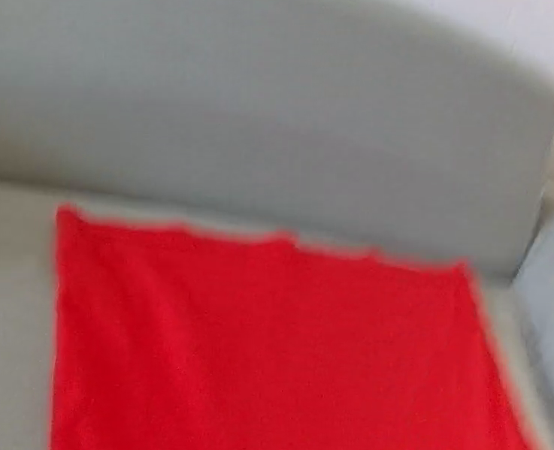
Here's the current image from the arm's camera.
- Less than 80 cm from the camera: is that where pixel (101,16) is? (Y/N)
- Y
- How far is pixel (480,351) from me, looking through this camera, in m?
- 0.466 m
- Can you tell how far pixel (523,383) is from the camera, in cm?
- 47.1 cm
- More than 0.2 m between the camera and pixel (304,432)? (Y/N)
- Y
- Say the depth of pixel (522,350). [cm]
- 51.4 cm
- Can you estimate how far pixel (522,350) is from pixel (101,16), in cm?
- 51.8 cm
